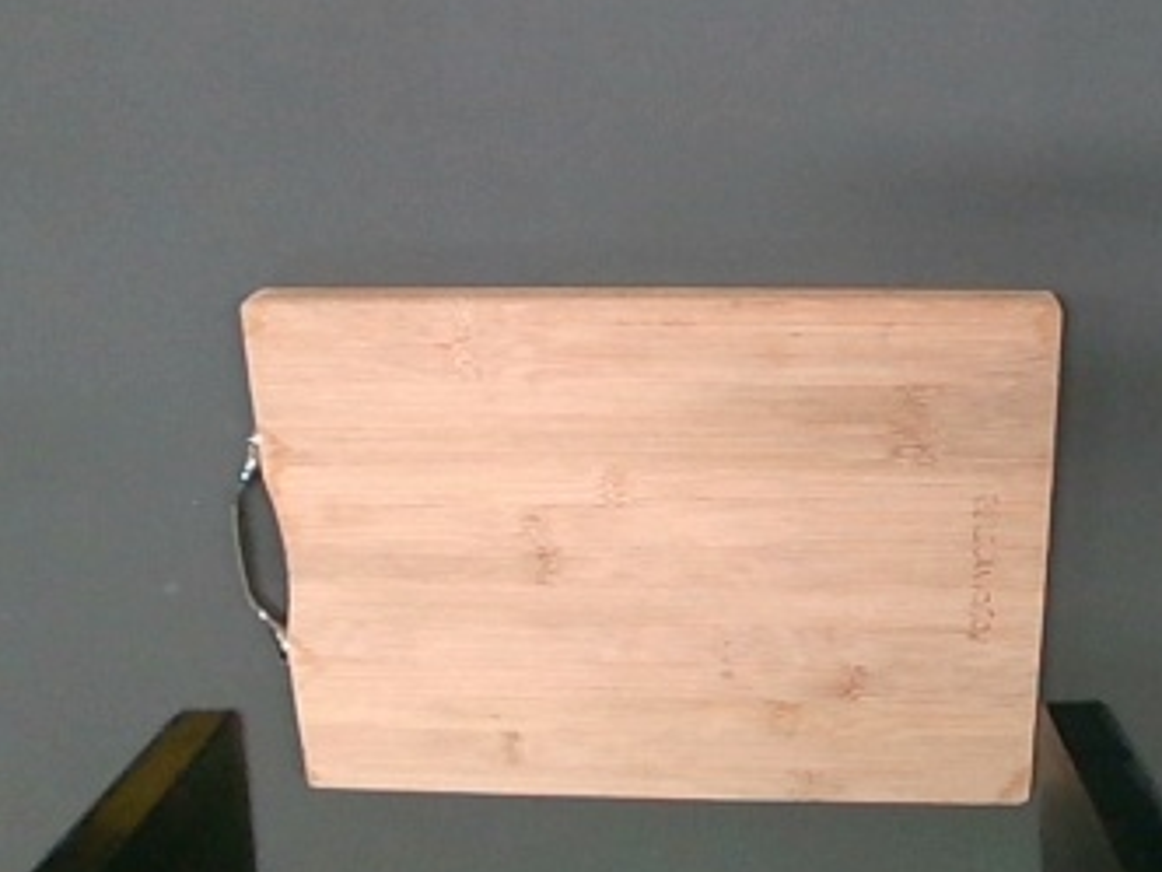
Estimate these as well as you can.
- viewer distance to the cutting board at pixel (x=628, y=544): 57.4 centimeters.
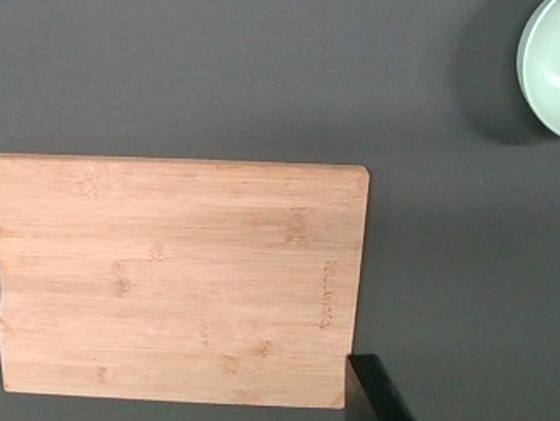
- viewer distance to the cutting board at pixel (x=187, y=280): 58.6 centimeters.
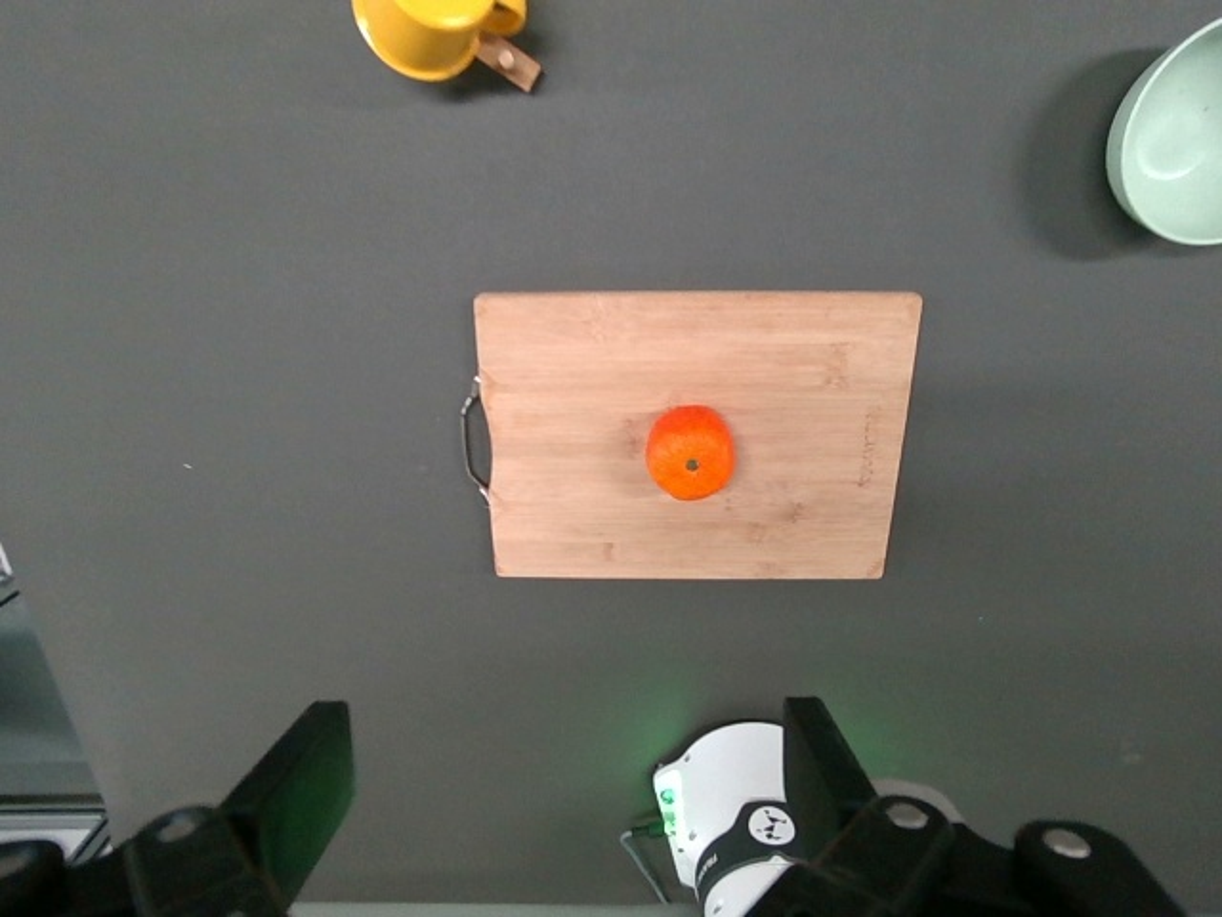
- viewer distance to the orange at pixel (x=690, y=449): 53.0 centimeters.
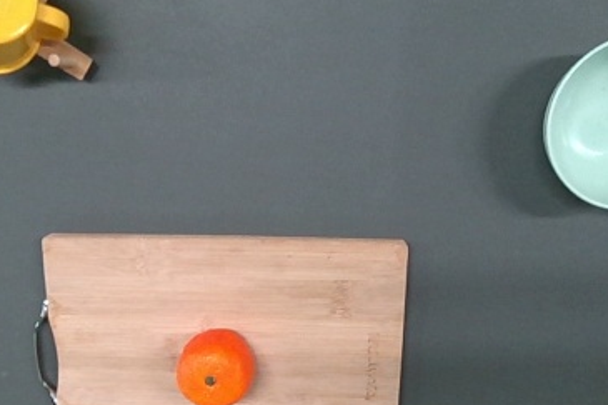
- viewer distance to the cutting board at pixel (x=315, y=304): 58.8 centimeters.
